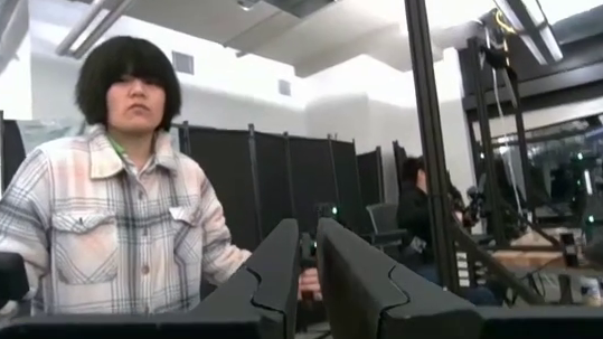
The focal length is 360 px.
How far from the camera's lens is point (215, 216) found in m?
0.930

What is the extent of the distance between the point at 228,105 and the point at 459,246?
11.297 feet

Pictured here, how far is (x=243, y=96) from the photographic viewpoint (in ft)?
13.320

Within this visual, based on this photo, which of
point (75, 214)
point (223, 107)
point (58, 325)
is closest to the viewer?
point (58, 325)

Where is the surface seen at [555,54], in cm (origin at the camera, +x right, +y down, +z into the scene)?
(270.6, -122.8, 405.4)

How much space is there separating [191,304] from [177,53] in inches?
132.71

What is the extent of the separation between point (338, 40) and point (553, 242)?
10.680ft

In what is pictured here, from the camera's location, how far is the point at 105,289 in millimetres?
689

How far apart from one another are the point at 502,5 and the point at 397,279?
3.981 meters

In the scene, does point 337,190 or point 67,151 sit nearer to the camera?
point 67,151

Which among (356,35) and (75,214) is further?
(356,35)

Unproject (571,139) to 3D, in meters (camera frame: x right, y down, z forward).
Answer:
(2.558, -0.285, 3.597)

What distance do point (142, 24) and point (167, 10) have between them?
301 mm

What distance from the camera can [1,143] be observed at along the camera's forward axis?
1808 mm

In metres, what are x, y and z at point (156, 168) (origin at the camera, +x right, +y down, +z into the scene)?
(-0.334, -0.003, 0.815)

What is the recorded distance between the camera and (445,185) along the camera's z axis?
2.538ft

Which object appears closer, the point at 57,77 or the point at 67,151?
the point at 67,151

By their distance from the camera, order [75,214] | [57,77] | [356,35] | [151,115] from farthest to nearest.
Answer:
[356,35], [57,77], [151,115], [75,214]

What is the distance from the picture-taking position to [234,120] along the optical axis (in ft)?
12.823

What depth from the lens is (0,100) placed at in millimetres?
3211

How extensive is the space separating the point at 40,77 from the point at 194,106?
1.317 meters

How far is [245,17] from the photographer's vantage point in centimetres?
369.1

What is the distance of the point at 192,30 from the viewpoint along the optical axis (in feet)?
12.321
